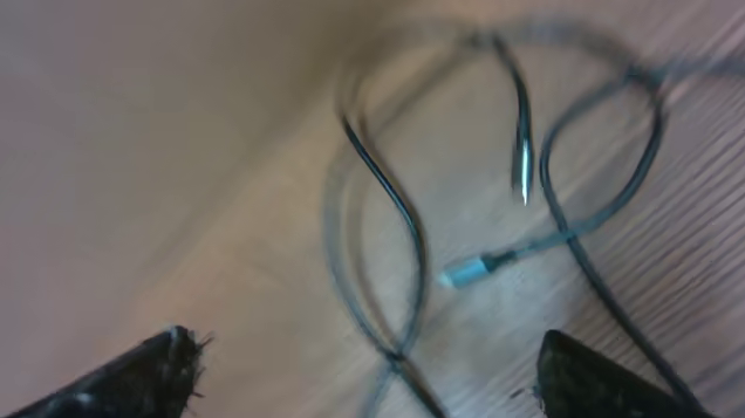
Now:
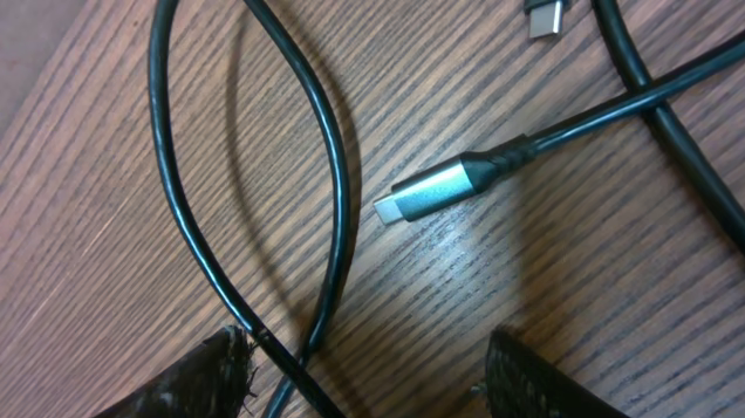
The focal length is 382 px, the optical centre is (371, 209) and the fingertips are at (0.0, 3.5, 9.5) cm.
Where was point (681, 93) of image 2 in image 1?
[584, 232]
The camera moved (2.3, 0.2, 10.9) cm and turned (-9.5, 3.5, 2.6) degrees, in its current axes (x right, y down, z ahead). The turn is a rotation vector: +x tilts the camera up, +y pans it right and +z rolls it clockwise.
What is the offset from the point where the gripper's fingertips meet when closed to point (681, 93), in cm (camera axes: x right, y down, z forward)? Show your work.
Same point in image 1: (584, 232)
Lens distortion: small
Corrected for the turn = (584, 232) rotated by (9.5, -3.5, -2.6) degrees = (555, 160)
Shift in x = 555 - 681 = -126 px
Pixels from centre = 555 - 371 = 184 px
Depth = (focal length * move right - pixels from centre * move ahead) / shift = (382 * 2.3 - 184 * 10.9) / (-126) = (878.6 - 2005.6) / (-126) = -1127 / (-126) = 8.9 cm
Right of the camera = (x - centre x) * depth / focal length = (681 - 371) * 8.9 / 382 = 7.2 cm
Down from the camera = (y - centre y) * depth / focal length = (93 - 209) * 8.9 / 382 = -2.7 cm
Offset = (right, down, depth) - fingertips = (7.2, -2.7, 8.9) - (0.0, 3.5, 9.5) = (7.2, -6.2, -0.6) cm
Is that point where the fingertips would close? no
